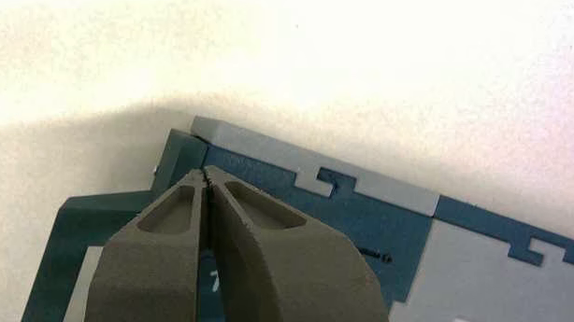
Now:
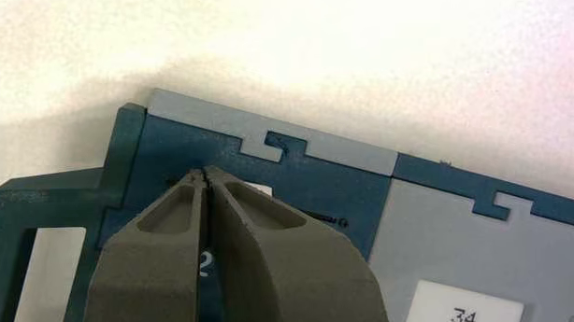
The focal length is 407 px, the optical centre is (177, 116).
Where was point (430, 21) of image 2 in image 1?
[458, 68]
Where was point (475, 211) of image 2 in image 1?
[510, 255]
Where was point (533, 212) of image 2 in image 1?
[565, 259]
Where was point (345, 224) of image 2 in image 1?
[388, 260]
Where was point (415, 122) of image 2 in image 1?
[440, 163]
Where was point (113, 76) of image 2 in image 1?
[157, 101]
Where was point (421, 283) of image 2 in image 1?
[456, 321]
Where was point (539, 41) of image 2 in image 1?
[561, 93]
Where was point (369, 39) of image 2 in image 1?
[401, 82]
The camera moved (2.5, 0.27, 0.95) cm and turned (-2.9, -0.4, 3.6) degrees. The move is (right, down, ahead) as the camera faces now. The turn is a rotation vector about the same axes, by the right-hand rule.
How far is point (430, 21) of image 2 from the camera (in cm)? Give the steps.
Match in image 1: (458, 68)
Lens distortion: small
Corrected for the turn = (458, 68) rotated by (2.9, 0.4, -3.6) degrees = (460, 29)
Disparity in x = 460 − 430 = 30 px
Pixels from centre = 460 − 177 = 283 px
Depth = (focal length × move right − pixels from centre × move ahead) ÷ disparity = (407 × 2.5 − 283 × 0.95) ÷ 30 = (1017.5 − 268.85) ÷ 30 = 748.65 ÷ 30 = 25.0 cm
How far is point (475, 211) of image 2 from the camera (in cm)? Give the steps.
Match in image 1: (510, 255)
Lens distortion: small
Corrected for the turn = (510, 255) rotated by (2.9, 0.4, -3.6) degrees = (517, 212)
Disparity in x = 517 − 475 = 42 px
Pixels from centre = 517 − 177 = 340 px
Depth = (focal length × move right − pixels from centre × move ahead) ÷ disparity = (407 × 2.5 − 340 × 0.95) ÷ 42 = (1017.5 − 323) ÷ 42 = 694.5 ÷ 42 = 16.5 cm
